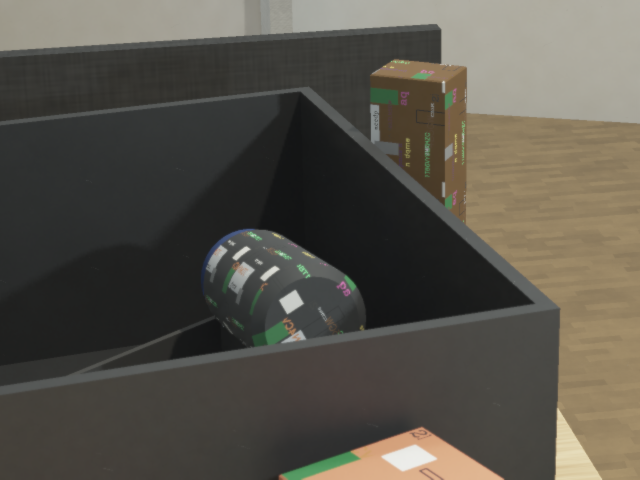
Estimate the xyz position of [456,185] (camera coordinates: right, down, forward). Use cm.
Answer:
(8.5, -3.4, 107.8)

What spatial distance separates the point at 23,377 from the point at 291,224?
8.22 inches

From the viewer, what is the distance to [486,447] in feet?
2.698

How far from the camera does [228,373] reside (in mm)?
767

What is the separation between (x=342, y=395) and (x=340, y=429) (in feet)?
0.057

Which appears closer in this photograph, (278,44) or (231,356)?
(231,356)

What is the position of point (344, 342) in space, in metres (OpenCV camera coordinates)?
(0.011, 0.046, 0.779)

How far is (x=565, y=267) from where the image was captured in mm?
3306

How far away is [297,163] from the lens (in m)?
1.172

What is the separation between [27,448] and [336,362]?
0.468 ft

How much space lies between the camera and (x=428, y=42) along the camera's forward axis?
1.399 metres

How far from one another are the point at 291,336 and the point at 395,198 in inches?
4.70

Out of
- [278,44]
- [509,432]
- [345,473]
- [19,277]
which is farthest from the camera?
[278,44]

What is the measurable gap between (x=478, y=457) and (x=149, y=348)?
27.6 centimetres

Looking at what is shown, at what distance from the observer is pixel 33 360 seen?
1.163 meters

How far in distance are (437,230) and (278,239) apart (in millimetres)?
110

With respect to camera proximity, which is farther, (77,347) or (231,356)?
(77,347)

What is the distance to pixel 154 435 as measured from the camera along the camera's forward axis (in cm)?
76.6

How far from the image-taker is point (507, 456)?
82.8 centimetres

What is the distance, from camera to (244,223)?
1.175 metres

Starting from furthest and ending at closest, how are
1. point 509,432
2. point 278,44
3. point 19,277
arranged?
1. point 278,44
2. point 19,277
3. point 509,432

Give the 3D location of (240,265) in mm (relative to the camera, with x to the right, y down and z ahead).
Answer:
(-45, 14, 972)
